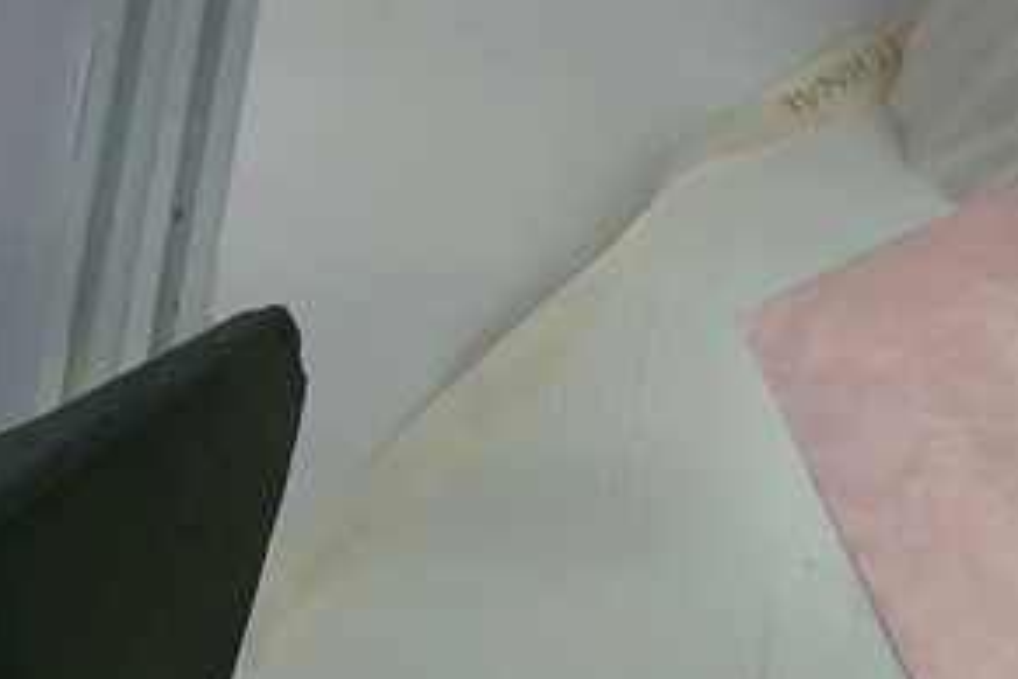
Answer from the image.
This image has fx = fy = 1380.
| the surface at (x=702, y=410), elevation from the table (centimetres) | 0 |
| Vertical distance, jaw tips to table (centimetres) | 34 |
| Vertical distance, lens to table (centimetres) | 49 |
